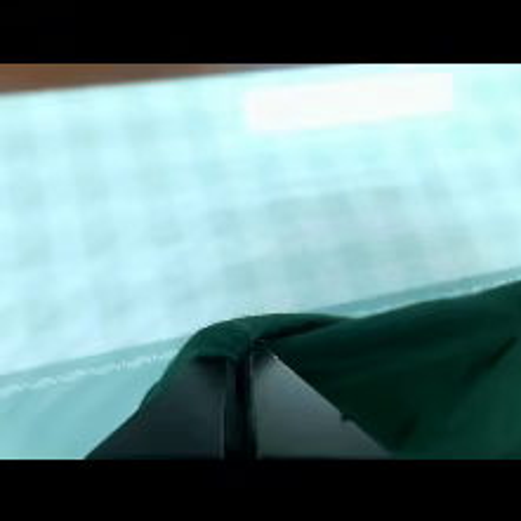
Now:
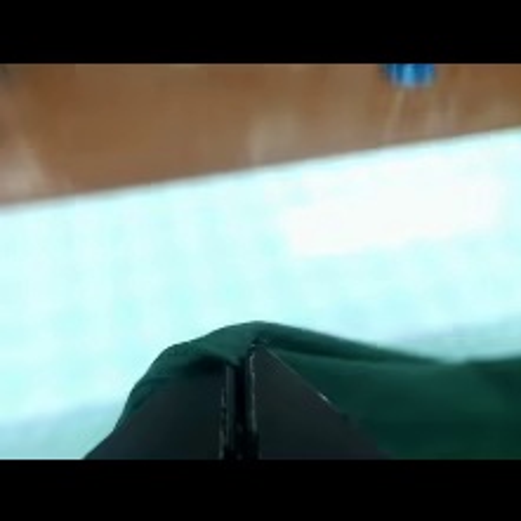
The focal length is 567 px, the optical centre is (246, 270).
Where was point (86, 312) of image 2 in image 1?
[47, 245]
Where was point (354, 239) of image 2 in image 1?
[360, 167]
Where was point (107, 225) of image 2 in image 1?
[67, 129]
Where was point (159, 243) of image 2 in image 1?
[134, 159]
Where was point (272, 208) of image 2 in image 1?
[268, 121]
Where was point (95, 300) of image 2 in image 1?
[58, 230]
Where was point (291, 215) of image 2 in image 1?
[290, 132]
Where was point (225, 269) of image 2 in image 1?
[214, 198]
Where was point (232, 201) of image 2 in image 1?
[221, 108]
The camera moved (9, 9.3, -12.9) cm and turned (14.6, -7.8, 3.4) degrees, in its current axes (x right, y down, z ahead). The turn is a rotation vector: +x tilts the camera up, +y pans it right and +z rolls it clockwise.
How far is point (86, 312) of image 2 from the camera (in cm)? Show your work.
Same point in image 1: (47, 245)
Lens distortion: small
Corrected for the turn = (47, 245) rotated by (-14.6, 7.8, -3.4) degrees = (130, 399)
Disparity in y = 399 - 312 = 87 px
Pixels from centre = 399 - 270 = 129 px
Depth = (focal length * move down - pixels from centre * move ahead) / disparity = (567 * 9.3 - 129 * (-12.9)) / 87 = (5273.1 - (-1664.1)) / 87 = 6937.2 / 87 = 79.7 cm
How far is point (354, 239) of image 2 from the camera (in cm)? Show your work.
Same point in image 1: (360, 167)
Lens distortion: small
Corrected for the turn = (360, 167) rotated by (-14.6, 7.8, -3.4) degrees = (439, 303)
Disparity in x = 439 - 354 = 85 px
Pixels from centre = 439 - 246 = 193 px
Depth = (focal length * move right - pixels from centre * move ahead) / disparity = (567 * 9 - 193 * (-12.9)) / 85 = (5103 - (-2489.7)) / 85 = 7592.7 / 85 = 89.3 cm
